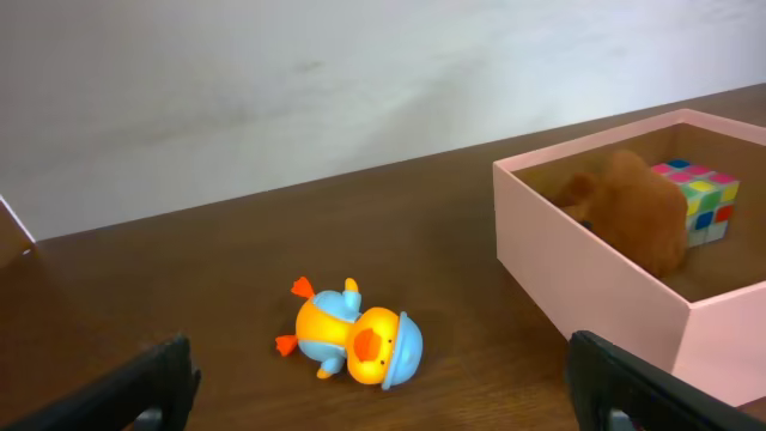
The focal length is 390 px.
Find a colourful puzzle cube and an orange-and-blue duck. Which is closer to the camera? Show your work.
Colourful puzzle cube: pixel (709, 186), depth ≈ 30.8 cm
Orange-and-blue duck: pixel (371, 340), depth ≈ 26.9 cm
Compare the depths: 26.9 < 30.8
Closer: orange-and-blue duck
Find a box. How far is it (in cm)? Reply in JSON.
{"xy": [685, 319], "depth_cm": 17.8}
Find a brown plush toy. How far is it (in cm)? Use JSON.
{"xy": [626, 202], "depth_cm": 29.2}
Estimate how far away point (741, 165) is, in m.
0.31
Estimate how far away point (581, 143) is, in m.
0.33
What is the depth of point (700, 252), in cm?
32.7
